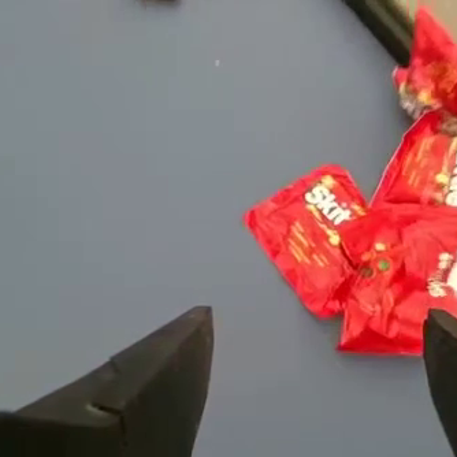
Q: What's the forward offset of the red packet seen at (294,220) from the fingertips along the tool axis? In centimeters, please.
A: Something like 16.6 cm.
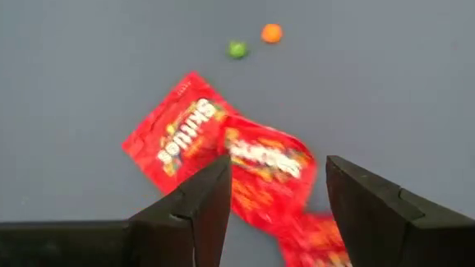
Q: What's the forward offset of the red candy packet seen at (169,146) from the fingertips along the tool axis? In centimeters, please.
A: Something like 8.6 cm.
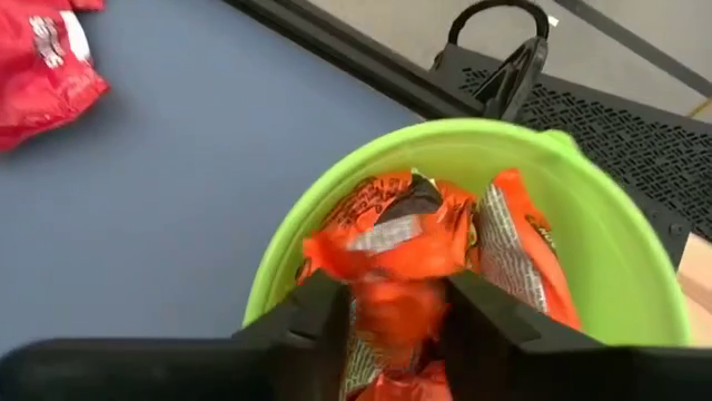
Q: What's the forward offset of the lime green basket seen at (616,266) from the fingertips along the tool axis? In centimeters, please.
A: Something like 1.8 cm.
